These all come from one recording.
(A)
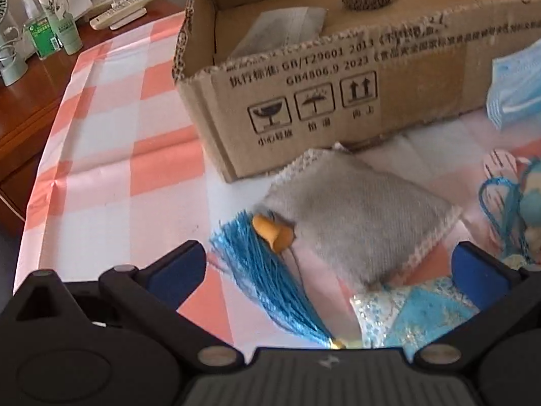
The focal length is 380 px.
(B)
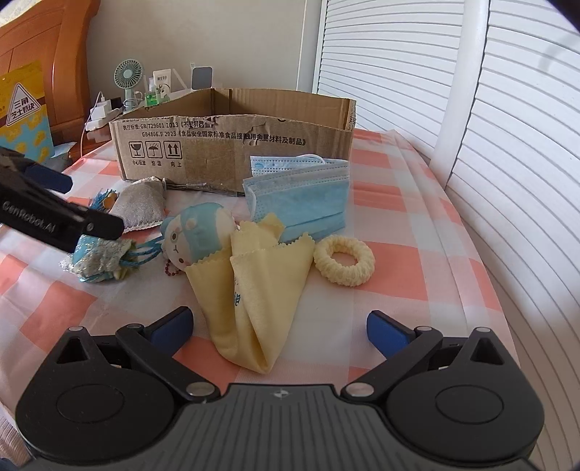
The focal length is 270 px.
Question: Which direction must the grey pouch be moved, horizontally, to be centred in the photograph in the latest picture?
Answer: right

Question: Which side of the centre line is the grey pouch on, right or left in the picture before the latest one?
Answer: right

